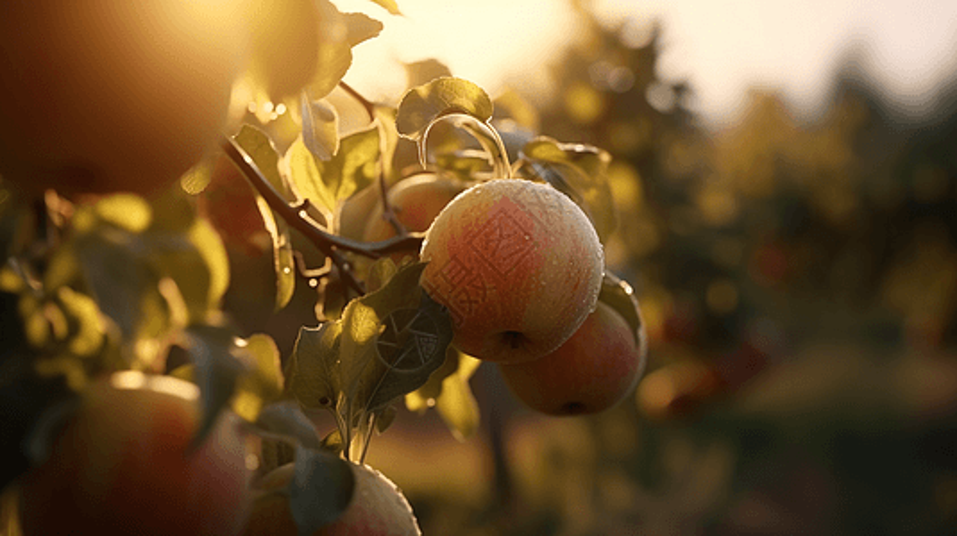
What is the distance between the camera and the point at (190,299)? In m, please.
0.412 m
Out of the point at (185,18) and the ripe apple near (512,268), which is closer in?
the point at (185,18)
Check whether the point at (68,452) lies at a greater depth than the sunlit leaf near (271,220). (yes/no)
no
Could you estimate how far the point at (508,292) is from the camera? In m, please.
0.450 m
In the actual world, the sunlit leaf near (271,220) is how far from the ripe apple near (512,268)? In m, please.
0.099 m
